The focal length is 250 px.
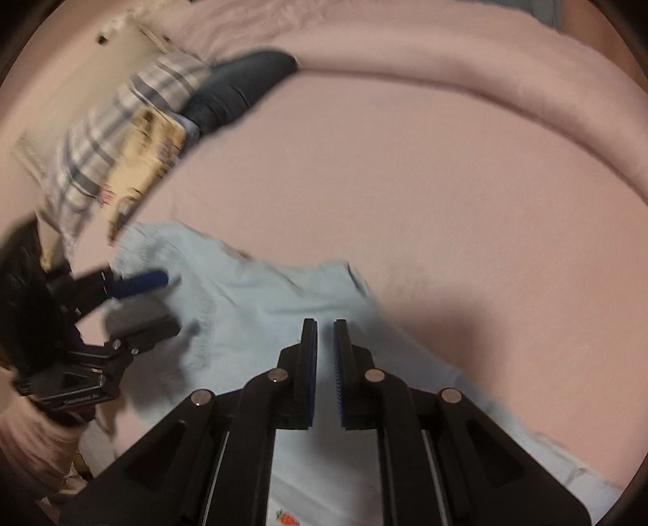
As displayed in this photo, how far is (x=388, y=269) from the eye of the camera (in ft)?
0.549

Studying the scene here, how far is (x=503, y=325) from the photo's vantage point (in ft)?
0.425

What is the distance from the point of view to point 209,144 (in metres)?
0.336

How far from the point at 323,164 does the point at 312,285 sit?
5.30 inches

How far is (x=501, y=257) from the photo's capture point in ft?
0.487

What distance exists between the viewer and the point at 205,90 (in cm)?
29.8

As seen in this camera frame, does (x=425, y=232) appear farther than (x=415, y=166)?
No

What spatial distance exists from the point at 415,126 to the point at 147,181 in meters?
0.394

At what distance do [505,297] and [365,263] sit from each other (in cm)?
10.5

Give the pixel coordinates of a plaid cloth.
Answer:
(122,134)

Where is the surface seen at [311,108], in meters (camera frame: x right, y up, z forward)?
(-0.018, 0.226, 0.298)

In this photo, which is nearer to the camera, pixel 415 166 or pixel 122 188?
pixel 415 166

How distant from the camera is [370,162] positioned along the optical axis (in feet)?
0.720

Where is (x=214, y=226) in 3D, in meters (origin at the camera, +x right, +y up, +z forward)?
(-0.113, 0.042, 0.237)

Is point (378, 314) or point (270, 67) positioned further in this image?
point (270, 67)

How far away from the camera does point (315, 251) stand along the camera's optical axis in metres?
0.190

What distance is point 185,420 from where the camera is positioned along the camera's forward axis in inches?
2.12

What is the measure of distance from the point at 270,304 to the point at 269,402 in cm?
10.2
